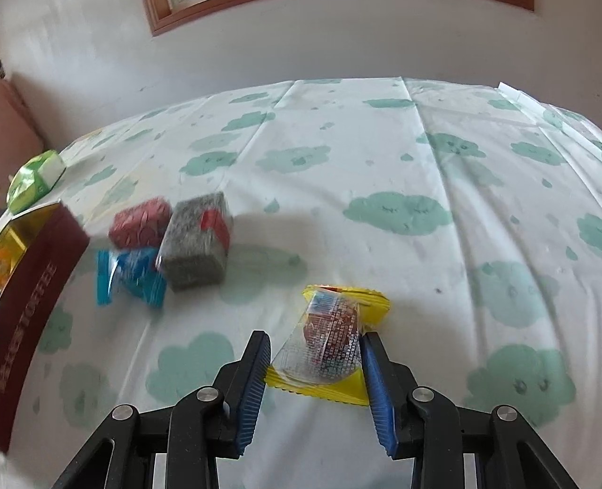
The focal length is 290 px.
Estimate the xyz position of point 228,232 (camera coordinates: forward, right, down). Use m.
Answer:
(0.193, -0.049, -0.009)

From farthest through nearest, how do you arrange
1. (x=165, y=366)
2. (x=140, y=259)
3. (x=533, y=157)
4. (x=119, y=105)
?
(x=119, y=105) > (x=533, y=157) > (x=140, y=259) > (x=165, y=366)

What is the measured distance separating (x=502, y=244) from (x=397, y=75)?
3.009ft

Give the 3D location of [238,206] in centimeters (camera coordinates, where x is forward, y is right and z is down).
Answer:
(21.9, -4.8, -3.0)

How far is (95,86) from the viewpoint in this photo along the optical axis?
1.03 m

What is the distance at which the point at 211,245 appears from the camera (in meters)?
0.16

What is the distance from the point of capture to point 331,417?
0.370ft

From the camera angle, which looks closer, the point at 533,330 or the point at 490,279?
the point at 533,330

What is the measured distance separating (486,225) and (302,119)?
0.23 m

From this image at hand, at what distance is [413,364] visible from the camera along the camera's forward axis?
0.12 metres

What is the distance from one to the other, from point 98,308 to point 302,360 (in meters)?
0.16

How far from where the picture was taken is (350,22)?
743mm

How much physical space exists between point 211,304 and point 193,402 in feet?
0.32

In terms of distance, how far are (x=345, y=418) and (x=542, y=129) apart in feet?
1.46

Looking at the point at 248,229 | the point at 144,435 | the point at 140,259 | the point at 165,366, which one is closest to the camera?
the point at 144,435

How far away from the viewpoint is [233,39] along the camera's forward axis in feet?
2.80

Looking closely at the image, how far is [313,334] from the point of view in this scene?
0.11 m

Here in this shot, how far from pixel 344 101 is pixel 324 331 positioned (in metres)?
0.33

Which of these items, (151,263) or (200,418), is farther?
(151,263)

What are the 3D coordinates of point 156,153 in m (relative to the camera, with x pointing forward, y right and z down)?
(0.325, -0.184, -0.118)

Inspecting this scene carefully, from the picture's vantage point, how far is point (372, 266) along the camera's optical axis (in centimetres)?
16.6

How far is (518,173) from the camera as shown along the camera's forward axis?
0.22 meters
